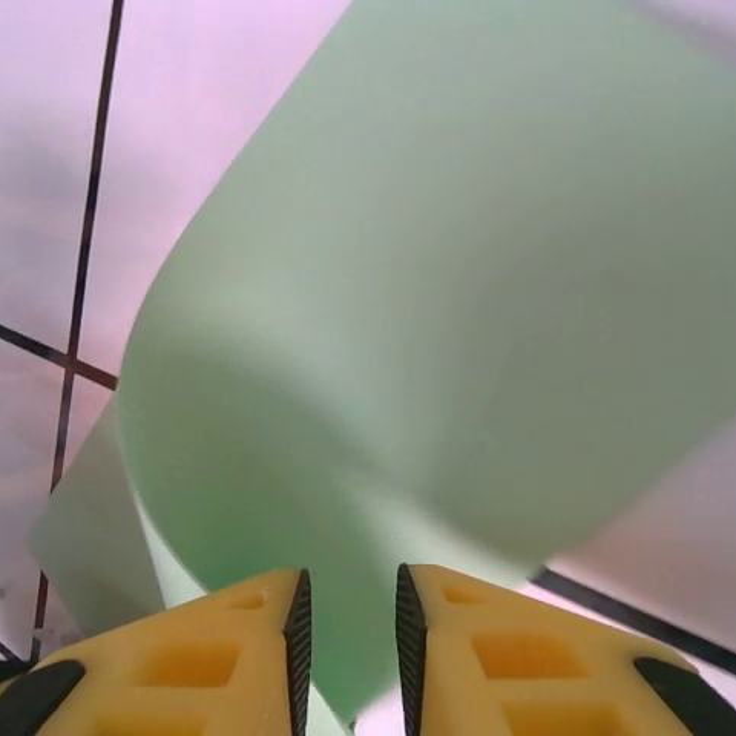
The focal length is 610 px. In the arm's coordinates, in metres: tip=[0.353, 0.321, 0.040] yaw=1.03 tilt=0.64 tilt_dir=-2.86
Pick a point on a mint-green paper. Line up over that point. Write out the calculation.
Mint-green paper: at (517, 246)
Spot straight below the gripper: (422, 545)
Error right in the picture ≈ 0.018 m
Error up in the picture ≈ 0.055 m
Picture right, in the arm's axes = (cos(yaw), sin(yaw)) = (cos(1.03), sin(1.03)) = (0.515, 0.857)
Picture up, in the arm's axes = (-sin(yaw), cos(yaw)) = (-0.857, 0.515)
Move = error right × picture right + error up × picture up = 0.018 × (0.515, 0.857) + 0.055 × (-0.857, 0.515) = (-0.038, 0.044) m
Goal = tip + move = (0.353, 0.321) + (-0.038, 0.044) = (0.315, 0.365) m
Length of the move = √((-0.038)² + 0.044²) = 0.058 m
Lined up to begin with (within 0.02 m)? 0.058 ≥ 0.02, so no
